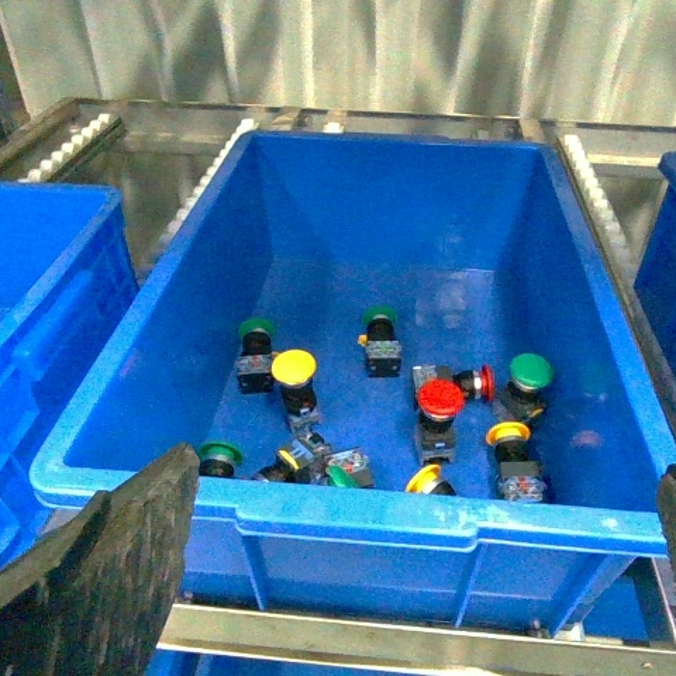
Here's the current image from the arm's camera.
- Which way should the camera turn, left or right, for the red button at (440,396) to still be visible after whatever is at the centre of the current view has left the frame?
- Right.
- Suppose I flip the picture like a mirror. Where does the yellow button at (293,366) land relative to the red button at (440,396): right or left?
- Right.
- If only the gripper can be moved, which way, left or right, should it go in the camera image to line up with the yellow button at (293,366)?
- Left.
